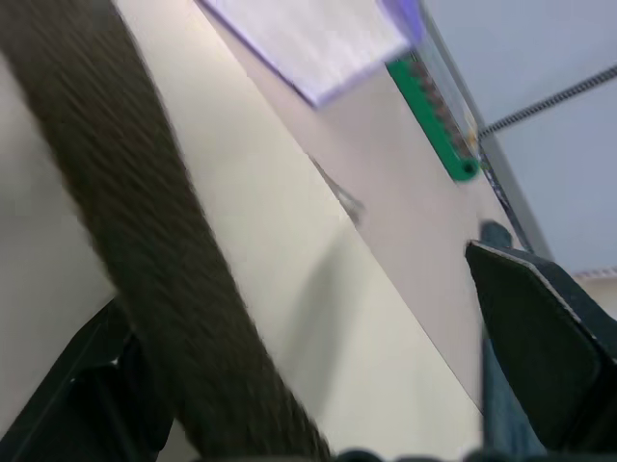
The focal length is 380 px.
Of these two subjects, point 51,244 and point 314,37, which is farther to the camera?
point 314,37

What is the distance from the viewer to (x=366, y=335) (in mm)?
151

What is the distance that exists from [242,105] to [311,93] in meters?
0.05

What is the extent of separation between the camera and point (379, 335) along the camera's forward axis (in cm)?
15.9

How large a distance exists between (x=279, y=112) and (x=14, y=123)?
10.0 centimetres

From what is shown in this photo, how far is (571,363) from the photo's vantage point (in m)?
0.06

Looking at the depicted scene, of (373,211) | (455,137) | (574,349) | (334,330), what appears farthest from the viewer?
(455,137)

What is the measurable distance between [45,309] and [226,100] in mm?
90

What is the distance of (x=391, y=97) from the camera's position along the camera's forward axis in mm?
289

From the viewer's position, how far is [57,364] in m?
0.06

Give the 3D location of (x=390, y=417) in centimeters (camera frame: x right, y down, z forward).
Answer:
(3.2, 7.2, 14.5)

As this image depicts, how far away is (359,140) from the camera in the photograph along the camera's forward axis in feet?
0.69

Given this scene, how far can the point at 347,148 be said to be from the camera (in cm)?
19.6

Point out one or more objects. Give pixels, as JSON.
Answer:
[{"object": "strap", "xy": [146, 241]}]

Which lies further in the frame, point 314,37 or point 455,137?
point 455,137

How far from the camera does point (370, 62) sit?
164 mm

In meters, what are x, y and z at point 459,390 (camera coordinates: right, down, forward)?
(0.081, 0.086, 0.202)
